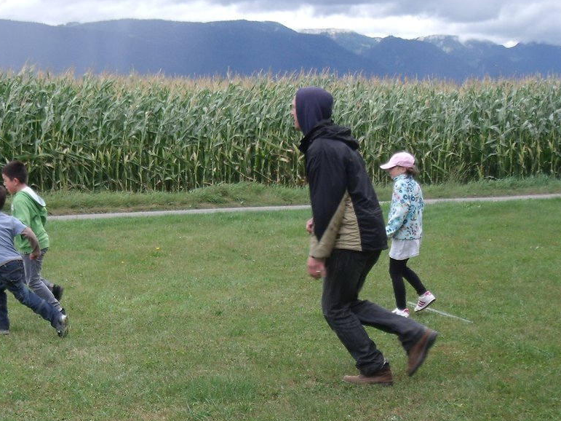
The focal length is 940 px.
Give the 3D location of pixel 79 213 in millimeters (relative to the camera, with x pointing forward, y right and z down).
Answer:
(18039, -3889, 56)

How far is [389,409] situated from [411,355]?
732 millimetres

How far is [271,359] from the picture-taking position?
8016mm

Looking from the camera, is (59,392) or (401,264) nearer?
(59,392)

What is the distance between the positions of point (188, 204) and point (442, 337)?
435 inches

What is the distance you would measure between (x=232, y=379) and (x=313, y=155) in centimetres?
188

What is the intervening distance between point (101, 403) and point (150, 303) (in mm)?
3537

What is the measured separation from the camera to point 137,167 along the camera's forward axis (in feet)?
69.2

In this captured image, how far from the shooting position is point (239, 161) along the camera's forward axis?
2185 centimetres

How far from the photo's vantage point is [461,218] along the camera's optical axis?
16.9m

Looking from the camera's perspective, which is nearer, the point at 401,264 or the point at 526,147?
the point at 401,264

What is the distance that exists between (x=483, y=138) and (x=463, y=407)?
1721 cm

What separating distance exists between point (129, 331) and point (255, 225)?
7219 mm

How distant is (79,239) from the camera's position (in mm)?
14677

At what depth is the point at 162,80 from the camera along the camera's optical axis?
24075 millimetres

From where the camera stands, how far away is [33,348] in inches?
327

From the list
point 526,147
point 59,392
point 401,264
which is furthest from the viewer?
point 526,147

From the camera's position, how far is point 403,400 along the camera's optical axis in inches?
271

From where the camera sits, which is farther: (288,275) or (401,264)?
(288,275)

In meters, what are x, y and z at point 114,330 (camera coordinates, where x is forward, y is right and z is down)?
(9.02, -1.62, 1.16)

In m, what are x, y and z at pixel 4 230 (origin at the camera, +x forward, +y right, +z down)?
(8.38, -2.51, 0.18)

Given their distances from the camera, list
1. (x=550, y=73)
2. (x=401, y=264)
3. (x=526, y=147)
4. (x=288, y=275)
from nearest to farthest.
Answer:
(x=401, y=264) < (x=288, y=275) < (x=526, y=147) < (x=550, y=73)

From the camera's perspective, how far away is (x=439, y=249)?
45.4 feet
